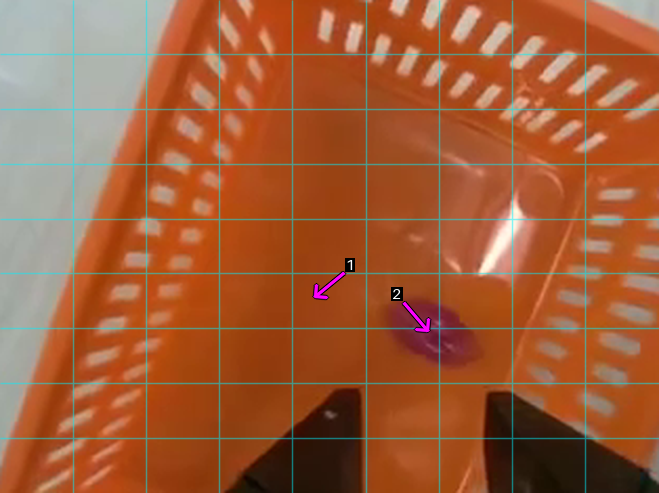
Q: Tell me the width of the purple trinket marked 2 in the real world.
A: About 0.014 meters.
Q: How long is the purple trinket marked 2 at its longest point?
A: About 0.026 meters.
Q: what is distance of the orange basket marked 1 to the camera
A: About 0.181 meters.
